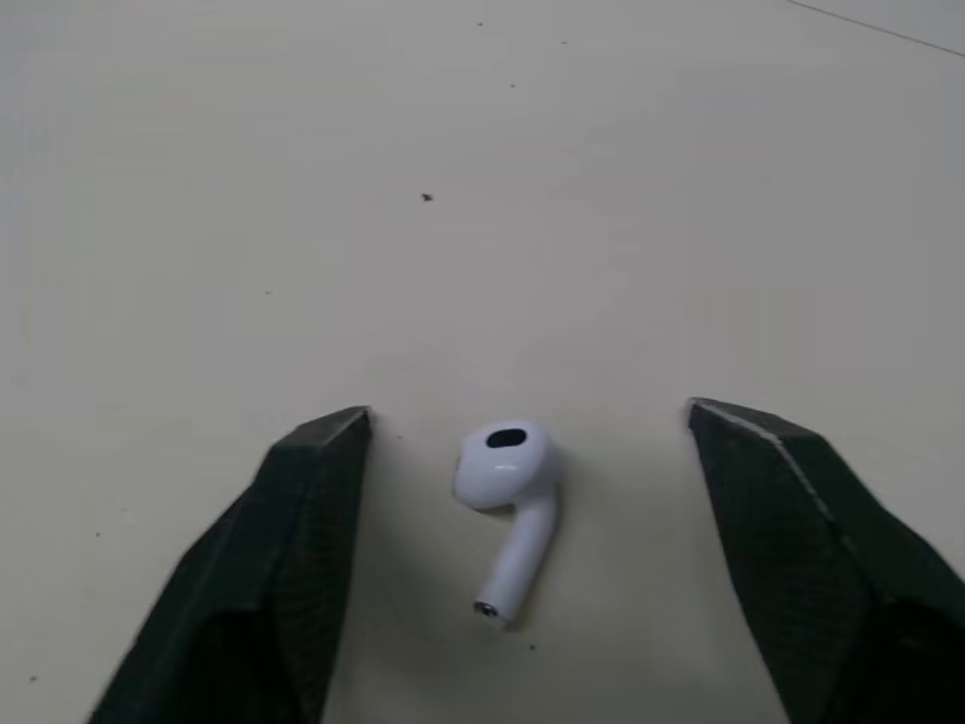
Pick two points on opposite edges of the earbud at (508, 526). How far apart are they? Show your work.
Real span ≈ 3.1 cm
Edge pixels: (508, 423), (508, 629)
Span in the image = 629 − 423 = 206 px
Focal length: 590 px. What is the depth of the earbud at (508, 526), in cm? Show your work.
Distance = focal length × real span / span in the image = 590 × 3.1 / 206 = 8.9 cm
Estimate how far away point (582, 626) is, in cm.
8.7
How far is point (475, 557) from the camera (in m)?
0.091
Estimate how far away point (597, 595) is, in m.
0.089
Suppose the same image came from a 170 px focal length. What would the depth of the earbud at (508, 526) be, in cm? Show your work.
Distance = focal length × real span / span in the image = 170 × 3.1 / 206 = 2.6 cm
